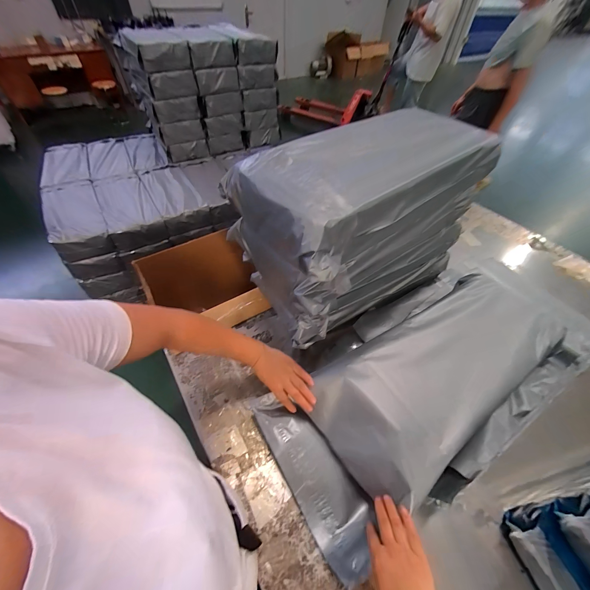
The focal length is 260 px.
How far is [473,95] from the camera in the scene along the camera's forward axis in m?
1.903

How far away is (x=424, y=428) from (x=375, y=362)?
14.1 cm

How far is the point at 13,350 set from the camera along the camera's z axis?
0.711 feet

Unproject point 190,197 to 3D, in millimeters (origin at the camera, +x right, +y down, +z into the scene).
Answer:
(-498, -465, 1259)

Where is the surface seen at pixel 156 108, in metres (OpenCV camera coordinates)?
(-0.656, -0.886, 1.250)

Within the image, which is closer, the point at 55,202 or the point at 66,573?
the point at 66,573

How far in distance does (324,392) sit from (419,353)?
0.223 metres

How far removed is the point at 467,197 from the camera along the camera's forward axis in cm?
65.5

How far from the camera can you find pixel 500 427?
1.784 ft

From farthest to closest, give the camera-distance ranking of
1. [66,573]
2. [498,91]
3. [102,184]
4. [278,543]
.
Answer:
[498,91]
[102,184]
[278,543]
[66,573]

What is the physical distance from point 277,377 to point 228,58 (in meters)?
1.506

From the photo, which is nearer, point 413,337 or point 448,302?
point 413,337

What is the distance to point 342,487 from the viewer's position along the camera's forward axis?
0.497 metres

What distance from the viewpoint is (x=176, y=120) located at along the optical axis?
4.329ft

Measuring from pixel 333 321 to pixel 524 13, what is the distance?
2282mm

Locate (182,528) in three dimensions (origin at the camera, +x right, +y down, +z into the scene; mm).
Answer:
(-95, 198, 223)

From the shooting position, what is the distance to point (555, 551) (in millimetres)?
393

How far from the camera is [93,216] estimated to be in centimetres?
116.8

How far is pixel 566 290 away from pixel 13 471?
128.4 centimetres

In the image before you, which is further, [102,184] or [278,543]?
[102,184]

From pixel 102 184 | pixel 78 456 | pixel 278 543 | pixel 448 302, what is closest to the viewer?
pixel 78 456

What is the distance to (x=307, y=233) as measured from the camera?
36.2 centimetres

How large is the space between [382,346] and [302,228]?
1.147ft
